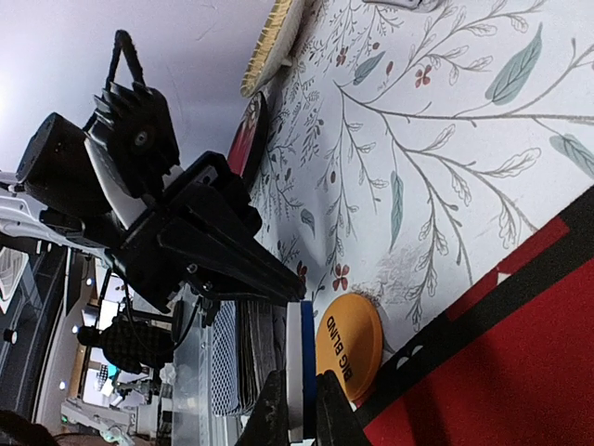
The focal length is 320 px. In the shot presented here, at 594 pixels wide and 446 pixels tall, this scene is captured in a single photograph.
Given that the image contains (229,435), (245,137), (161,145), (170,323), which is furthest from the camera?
(170,323)

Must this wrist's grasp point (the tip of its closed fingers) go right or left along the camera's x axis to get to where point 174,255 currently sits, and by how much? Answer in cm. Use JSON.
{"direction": "left", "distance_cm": 6.9}

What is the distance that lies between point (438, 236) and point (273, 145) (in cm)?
24.9

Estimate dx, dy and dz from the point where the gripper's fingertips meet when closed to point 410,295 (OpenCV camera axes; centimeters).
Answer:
(3.9, -2.5, 1.4)

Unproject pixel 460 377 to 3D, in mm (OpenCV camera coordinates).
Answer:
(47, 45, 75)

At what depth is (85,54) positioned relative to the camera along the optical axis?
407mm

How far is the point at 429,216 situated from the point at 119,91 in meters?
0.132

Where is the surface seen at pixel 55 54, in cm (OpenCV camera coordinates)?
(-43.0, -29.4, 38.8)

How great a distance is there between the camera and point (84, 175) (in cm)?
18.1

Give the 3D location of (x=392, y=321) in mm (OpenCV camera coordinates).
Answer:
(35, 38, 112)

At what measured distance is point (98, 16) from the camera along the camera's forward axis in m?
0.371

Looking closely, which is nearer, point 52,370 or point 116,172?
point 116,172

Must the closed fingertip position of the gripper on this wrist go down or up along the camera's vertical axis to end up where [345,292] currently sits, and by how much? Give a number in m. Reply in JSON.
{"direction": "up", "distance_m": 0.019}

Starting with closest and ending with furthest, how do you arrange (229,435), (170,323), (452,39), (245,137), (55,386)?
1. (452,39)
2. (229,435)
3. (245,137)
4. (170,323)
5. (55,386)

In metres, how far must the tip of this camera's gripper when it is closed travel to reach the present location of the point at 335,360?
0.039

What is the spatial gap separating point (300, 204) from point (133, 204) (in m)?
0.112

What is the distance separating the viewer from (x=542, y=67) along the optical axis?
0.231ft

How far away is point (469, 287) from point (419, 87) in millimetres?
91

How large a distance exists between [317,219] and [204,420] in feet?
1.020

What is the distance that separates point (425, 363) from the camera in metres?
0.089

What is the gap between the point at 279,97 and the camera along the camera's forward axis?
35.7cm

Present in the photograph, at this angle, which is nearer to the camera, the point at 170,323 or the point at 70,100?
the point at 70,100

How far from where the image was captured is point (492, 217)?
0.273 ft

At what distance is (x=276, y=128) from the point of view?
1.085ft

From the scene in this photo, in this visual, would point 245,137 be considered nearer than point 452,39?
No

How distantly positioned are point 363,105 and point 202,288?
0.476ft

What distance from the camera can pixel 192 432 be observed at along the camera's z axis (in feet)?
1.247
